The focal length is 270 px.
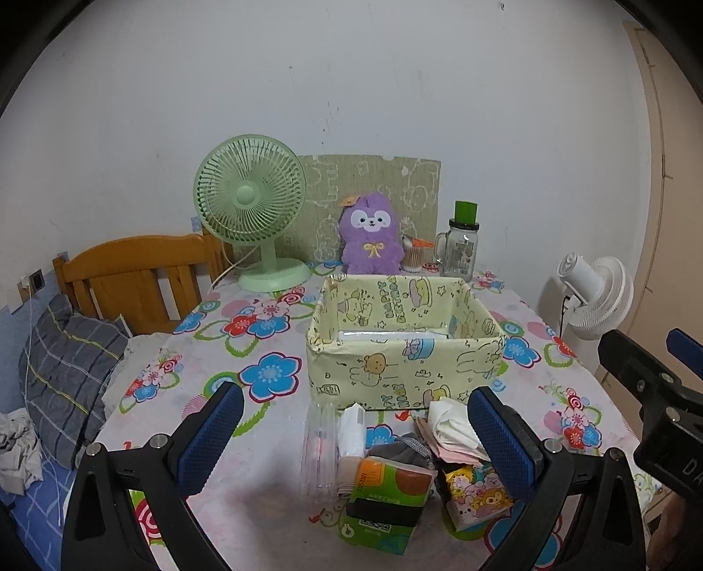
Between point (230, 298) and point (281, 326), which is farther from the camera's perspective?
point (230, 298)

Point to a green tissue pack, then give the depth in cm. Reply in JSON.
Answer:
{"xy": [387, 496], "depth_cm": 15.7}

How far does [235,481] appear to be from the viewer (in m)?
0.199

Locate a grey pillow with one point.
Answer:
(66, 369)

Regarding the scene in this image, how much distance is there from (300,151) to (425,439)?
657mm

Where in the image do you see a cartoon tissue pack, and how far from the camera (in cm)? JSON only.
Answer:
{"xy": [475, 488], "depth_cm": 17.3}

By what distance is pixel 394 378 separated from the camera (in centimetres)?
25.1

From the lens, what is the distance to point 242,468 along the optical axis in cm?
21.3

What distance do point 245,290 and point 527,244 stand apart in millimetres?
813

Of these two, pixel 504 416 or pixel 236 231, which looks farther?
pixel 236 231

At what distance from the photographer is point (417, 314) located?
15.13 inches

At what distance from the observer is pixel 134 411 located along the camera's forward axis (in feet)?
0.807

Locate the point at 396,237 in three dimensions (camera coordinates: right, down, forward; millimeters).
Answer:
(96, -160, 601)

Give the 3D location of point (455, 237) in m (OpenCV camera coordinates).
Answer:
(0.229, -0.157, 0.566)

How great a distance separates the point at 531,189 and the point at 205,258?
971 mm

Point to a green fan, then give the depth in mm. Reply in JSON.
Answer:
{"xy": [251, 193], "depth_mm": 416}

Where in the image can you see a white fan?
(598, 299)

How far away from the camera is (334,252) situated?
71.5 cm

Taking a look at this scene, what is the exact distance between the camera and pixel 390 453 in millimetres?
200

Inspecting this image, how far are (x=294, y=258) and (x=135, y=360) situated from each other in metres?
0.510

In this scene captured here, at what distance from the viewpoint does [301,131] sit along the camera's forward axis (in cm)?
55.8

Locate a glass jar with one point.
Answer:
(462, 251)

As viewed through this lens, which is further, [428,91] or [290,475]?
[428,91]
